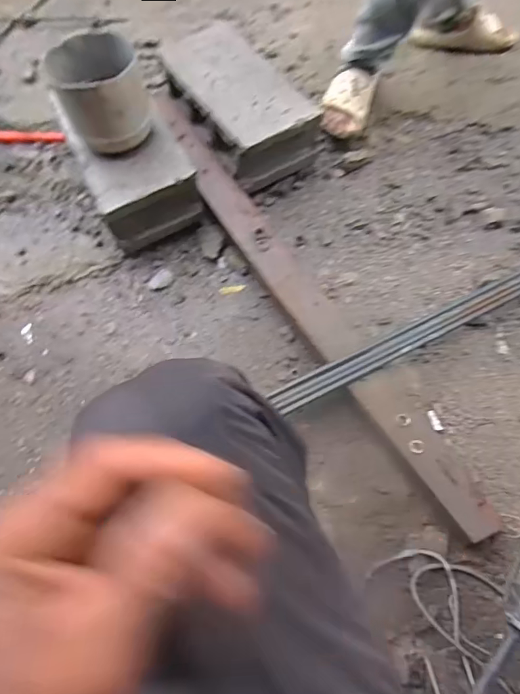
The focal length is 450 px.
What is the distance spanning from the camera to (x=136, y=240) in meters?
0.900

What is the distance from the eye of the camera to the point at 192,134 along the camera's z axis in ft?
3.251

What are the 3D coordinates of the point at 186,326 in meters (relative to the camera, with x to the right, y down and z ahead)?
(-0.145, -0.041, 0.896)

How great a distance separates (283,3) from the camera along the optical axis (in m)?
1.238

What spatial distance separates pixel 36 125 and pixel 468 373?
1096 millimetres

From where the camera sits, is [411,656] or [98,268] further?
[98,268]

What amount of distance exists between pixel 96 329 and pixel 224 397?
0.678 metres

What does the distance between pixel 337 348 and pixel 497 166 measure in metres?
0.604

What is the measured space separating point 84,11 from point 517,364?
1398 mm

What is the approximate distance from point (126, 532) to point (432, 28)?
1296mm

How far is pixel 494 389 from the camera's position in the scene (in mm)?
821

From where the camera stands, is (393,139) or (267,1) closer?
(393,139)

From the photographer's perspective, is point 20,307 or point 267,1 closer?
point 20,307

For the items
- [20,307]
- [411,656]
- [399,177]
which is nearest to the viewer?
[411,656]

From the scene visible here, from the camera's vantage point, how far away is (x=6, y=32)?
120.8 centimetres

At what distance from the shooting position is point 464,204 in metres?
0.976

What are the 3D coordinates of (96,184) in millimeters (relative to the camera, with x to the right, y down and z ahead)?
(-301, -300, 836)

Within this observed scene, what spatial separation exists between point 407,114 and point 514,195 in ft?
0.994

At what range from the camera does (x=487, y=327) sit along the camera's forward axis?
34.14 inches

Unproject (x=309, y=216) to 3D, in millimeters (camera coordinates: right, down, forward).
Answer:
(108, -282, 982)

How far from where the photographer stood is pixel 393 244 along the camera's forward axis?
3.121 feet

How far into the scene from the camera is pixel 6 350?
87.2cm

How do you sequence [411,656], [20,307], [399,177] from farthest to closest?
[399,177]
[20,307]
[411,656]
